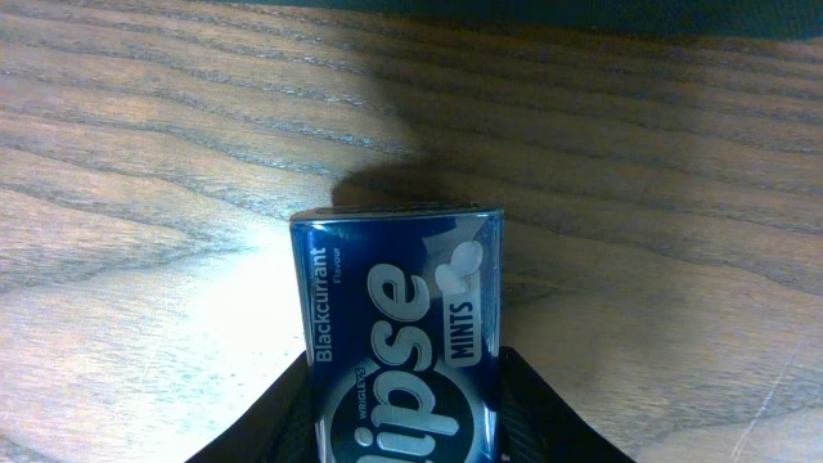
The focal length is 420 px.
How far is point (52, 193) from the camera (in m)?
0.103
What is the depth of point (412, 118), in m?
0.097
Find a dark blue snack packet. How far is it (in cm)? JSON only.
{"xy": [399, 265], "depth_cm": 7.3}
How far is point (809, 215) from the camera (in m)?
0.095
